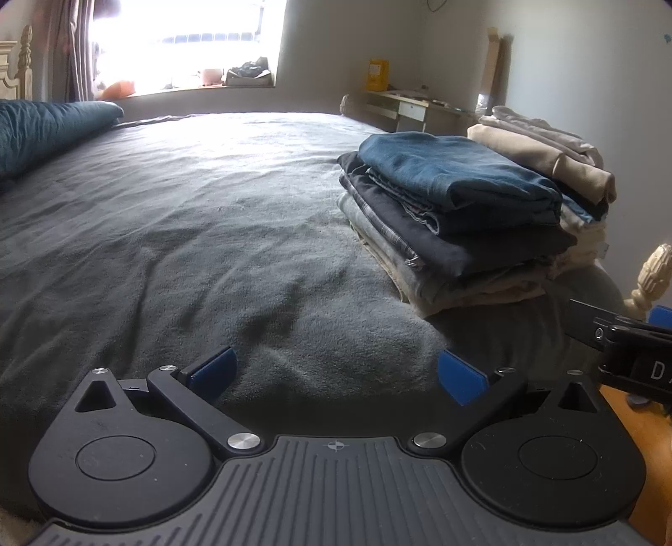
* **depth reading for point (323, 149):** 83.7 centimetres
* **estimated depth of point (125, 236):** 37.9 centimetres
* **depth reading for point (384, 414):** 24.1 centimetres
